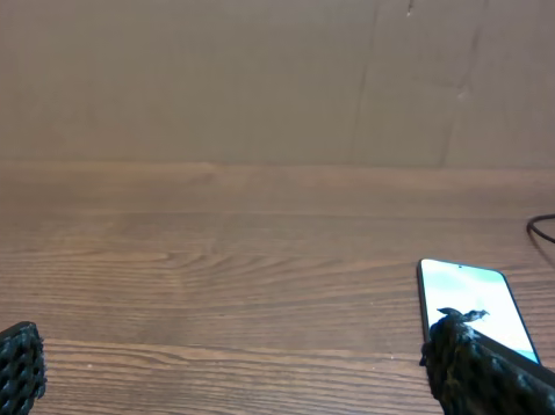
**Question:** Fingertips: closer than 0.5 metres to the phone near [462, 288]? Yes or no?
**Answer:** Yes

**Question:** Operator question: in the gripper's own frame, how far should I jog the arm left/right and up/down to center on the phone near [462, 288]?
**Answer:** Right 0.219 metres; down 0.144 metres

